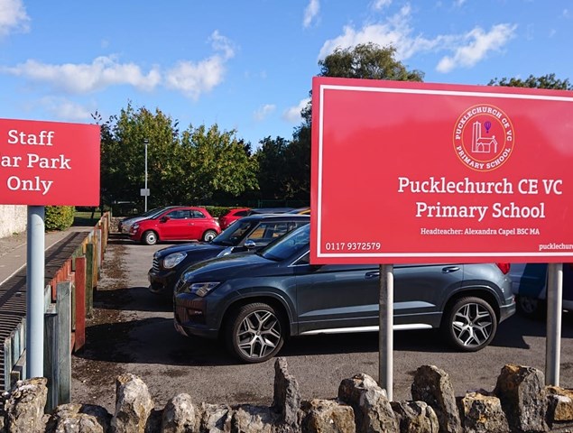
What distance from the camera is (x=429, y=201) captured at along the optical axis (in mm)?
4020

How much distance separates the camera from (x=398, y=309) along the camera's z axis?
253 inches

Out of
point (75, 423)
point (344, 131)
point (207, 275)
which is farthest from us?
point (207, 275)

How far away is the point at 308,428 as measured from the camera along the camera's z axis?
3.45 metres

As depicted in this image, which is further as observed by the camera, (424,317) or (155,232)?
(155,232)

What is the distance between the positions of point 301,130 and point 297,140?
1555 millimetres

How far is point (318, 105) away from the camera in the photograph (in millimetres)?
3797

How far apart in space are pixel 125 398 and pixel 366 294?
145 inches

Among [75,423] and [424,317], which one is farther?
[424,317]

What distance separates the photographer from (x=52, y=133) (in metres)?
3.75

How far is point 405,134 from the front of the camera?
3.96 metres

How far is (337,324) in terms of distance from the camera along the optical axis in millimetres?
6355

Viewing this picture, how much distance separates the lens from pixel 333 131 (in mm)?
3844

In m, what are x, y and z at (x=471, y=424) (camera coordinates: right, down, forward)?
(1.28, 1.44, 3.72)

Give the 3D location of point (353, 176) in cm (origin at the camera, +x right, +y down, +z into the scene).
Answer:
(49, -29, 390)

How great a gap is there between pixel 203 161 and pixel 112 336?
29953mm

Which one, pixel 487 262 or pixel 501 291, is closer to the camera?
pixel 487 262

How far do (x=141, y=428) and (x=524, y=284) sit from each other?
22.9 feet

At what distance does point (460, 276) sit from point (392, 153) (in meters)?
3.27

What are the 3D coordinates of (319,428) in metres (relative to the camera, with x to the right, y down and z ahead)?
(0.21, 1.35, 3.41)

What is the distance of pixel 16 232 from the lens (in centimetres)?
2531

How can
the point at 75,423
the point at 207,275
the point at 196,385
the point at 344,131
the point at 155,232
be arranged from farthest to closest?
the point at 155,232 > the point at 207,275 > the point at 196,385 > the point at 344,131 > the point at 75,423

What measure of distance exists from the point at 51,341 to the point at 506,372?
11.2 feet
